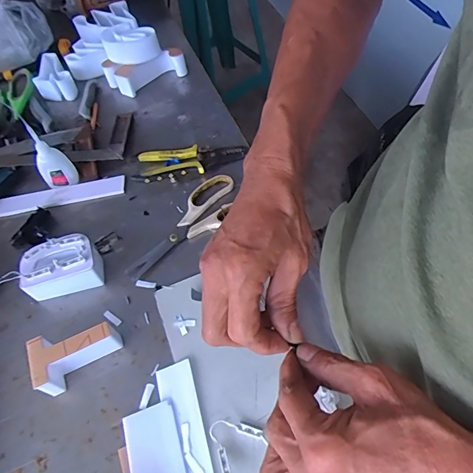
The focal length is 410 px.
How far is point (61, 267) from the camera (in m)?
0.48
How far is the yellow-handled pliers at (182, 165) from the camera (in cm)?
61.7
